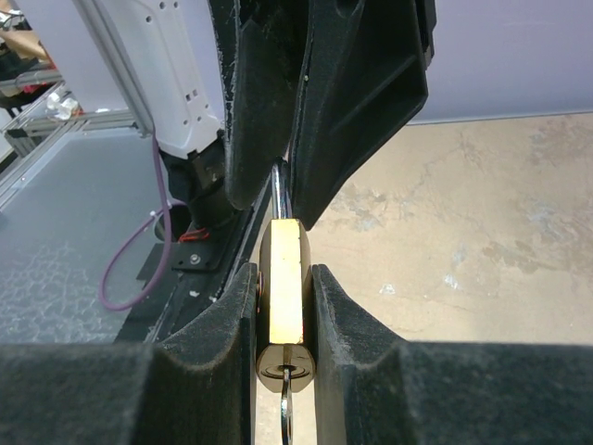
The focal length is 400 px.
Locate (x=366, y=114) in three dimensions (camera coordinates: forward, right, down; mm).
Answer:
(167, 29, -44)

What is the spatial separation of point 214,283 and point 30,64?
1.475 metres

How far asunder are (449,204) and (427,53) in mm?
392

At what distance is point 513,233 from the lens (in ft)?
1.566

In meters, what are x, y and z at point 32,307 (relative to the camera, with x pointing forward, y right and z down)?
(0.543, -0.364, 0.117)

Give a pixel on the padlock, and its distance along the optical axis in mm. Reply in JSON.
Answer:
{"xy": [284, 287], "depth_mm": 109}

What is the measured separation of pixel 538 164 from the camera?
0.550 metres

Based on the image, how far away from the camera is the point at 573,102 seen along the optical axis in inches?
26.32

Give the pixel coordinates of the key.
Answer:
(286,408)

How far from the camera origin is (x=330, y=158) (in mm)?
157

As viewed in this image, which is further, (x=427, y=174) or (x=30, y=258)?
(x=30, y=258)

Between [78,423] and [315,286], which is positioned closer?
[78,423]

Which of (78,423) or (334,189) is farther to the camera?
(334,189)

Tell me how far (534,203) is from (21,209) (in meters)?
0.838

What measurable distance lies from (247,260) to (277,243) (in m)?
0.423

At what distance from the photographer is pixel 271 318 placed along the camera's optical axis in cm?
9.2

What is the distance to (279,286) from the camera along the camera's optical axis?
0.109 metres

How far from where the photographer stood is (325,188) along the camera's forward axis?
160 millimetres

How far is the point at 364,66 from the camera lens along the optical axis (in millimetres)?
154
